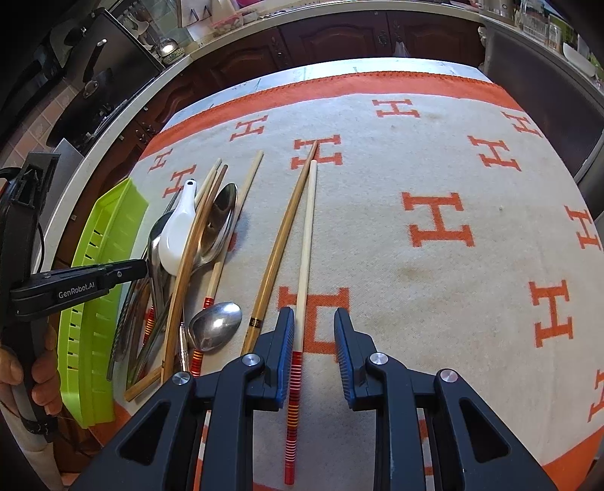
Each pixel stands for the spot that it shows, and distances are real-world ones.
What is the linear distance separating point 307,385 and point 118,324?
186 mm

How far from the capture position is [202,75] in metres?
0.619

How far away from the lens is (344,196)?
16.9 centimetres

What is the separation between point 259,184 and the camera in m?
0.197

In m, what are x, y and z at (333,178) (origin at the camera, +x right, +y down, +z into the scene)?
(0.017, -0.066, 0.179)

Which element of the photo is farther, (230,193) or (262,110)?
(262,110)

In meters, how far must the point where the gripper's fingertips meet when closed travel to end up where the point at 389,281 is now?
0.052

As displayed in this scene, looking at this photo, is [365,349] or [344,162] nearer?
[365,349]

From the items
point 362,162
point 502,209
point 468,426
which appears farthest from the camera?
point 362,162

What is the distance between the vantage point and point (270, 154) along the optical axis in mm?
212

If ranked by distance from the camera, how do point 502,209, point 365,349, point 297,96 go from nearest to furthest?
point 365,349
point 502,209
point 297,96

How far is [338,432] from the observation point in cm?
10.6

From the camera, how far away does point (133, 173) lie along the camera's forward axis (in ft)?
1.039

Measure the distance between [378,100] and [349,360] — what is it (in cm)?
26.8

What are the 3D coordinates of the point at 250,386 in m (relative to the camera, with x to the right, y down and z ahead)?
(-0.021, 0.044, 0.069)

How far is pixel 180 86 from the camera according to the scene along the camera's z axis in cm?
53.9

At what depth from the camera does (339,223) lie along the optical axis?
0.160 metres

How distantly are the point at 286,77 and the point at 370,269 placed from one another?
0.375m

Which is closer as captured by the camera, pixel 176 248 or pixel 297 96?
pixel 176 248

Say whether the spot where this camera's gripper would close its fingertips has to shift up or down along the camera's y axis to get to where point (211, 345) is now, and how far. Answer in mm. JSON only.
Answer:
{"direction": "down", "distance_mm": 21}

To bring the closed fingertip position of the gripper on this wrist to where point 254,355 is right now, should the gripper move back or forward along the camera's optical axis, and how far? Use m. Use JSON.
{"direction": "back", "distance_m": 0.049}

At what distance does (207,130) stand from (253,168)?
0.534ft

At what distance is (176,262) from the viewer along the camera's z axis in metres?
0.161

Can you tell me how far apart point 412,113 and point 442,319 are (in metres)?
0.208

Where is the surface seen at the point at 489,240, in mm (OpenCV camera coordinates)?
(123, -14, 126)

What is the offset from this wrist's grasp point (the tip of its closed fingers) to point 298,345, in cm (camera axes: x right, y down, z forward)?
(-0.9, 1.4, 0.2)

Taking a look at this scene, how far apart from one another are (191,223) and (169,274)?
5.0 centimetres
